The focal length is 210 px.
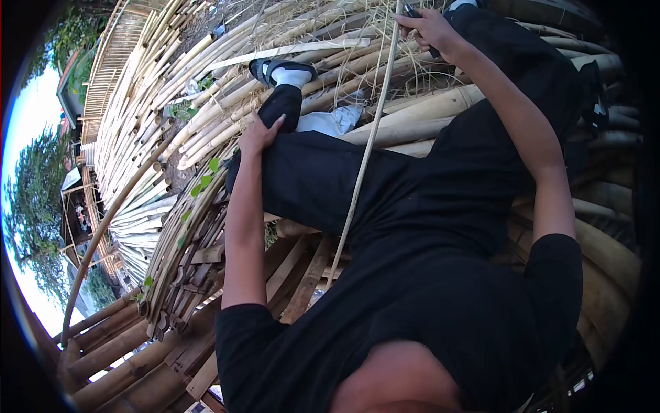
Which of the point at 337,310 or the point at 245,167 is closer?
the point at 337,310

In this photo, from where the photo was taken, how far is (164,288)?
354mm

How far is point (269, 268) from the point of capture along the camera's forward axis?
672 millimetres

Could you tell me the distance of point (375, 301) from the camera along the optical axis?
7.33 inches

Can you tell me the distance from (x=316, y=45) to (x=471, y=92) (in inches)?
21.04

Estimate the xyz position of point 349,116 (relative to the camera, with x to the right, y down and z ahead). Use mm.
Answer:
(79, -266, 655)

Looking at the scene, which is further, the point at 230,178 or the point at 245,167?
the point at 230,178

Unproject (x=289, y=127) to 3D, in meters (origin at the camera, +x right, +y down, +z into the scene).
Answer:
(-0.099, -0.192, 0.545)

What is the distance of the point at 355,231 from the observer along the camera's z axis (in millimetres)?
433

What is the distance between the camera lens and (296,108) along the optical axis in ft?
1.892

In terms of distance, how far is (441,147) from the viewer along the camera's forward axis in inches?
13.11

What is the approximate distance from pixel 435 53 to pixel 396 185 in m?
0.256

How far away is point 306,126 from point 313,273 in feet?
1.545

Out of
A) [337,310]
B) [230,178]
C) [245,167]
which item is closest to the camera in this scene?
[337,310]

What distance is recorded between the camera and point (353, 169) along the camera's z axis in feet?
1.389

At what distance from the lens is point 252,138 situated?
17.67 inches

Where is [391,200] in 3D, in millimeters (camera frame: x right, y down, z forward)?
(119, 4, 370)

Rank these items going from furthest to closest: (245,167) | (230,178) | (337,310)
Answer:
1. (230,178)
2. (245,167)
3. (337,310)

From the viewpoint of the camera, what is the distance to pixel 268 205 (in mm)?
465

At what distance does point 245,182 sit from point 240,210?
0.065 m

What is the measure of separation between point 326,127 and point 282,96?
177 millimetres

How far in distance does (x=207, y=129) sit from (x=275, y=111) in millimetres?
721

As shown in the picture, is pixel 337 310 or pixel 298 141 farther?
pixel 298 141
